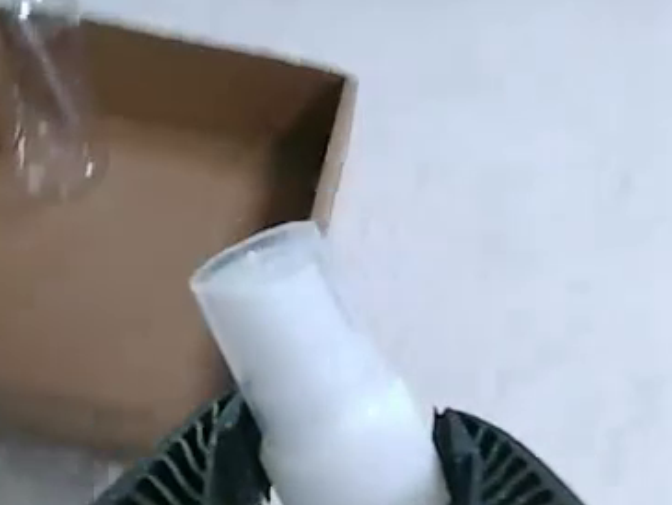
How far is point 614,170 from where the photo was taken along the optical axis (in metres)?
0.43

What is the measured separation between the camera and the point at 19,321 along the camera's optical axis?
0.34m

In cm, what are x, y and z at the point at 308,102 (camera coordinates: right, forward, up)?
(-1.2, 36.9, 6.5)

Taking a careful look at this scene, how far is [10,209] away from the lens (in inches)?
14.57

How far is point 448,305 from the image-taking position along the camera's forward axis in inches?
14.51

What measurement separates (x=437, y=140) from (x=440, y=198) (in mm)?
37

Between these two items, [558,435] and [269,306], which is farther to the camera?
[558,435]

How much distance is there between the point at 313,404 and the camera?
4.80 inches

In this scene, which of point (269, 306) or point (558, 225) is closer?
point (269, 306)

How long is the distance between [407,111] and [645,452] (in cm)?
20.6

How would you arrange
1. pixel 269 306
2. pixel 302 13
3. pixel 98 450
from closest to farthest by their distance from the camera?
1. pixel 269 306
2. pixel 98 450
3. pixel 302 13

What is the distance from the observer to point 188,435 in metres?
0.12

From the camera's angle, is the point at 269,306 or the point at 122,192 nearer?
the point at 269,306

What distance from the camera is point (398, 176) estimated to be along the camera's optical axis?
1.336 ft

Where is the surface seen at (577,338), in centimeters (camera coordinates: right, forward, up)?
(10.7, 36.2, -3.8)

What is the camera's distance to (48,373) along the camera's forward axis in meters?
0.33

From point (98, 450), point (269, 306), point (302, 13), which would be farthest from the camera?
point (302, 13)

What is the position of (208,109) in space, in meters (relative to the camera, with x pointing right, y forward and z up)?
(-0.056, 0.378, 0.063)

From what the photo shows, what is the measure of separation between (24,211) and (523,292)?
0.734ft

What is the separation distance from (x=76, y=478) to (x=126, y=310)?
7.5cm

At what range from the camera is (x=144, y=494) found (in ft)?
0.35

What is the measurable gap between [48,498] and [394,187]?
20.7cm

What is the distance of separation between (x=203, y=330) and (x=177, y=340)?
0.01m
